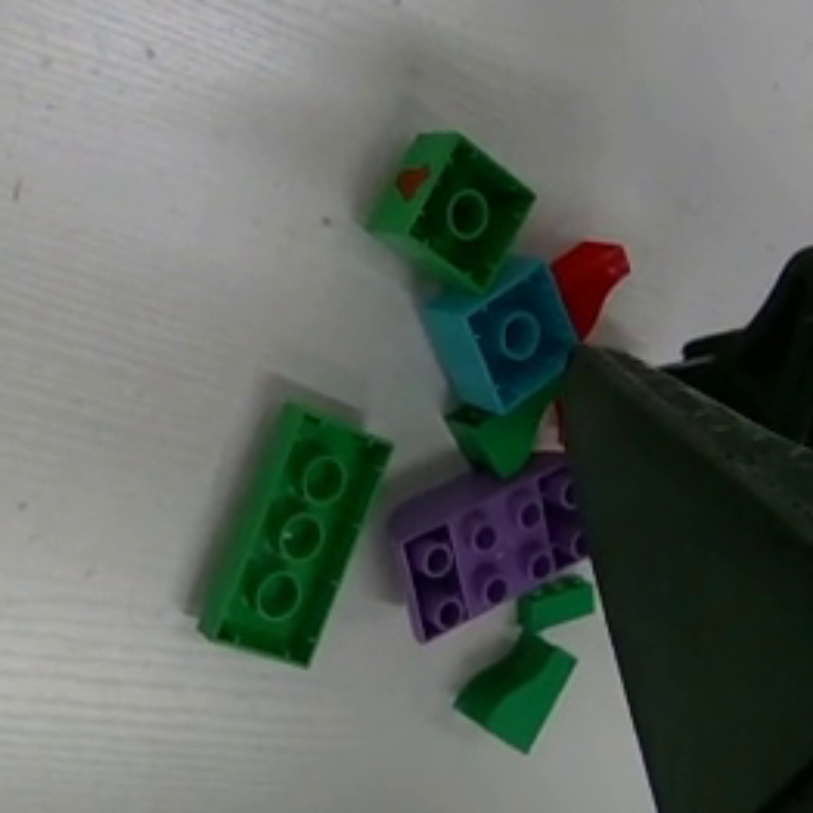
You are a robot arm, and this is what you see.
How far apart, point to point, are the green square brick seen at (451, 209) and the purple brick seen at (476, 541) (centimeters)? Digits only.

9.2

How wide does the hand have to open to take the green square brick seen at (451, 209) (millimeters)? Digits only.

36

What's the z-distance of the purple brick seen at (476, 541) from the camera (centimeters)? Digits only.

33.5

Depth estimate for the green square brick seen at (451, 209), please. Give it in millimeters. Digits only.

328

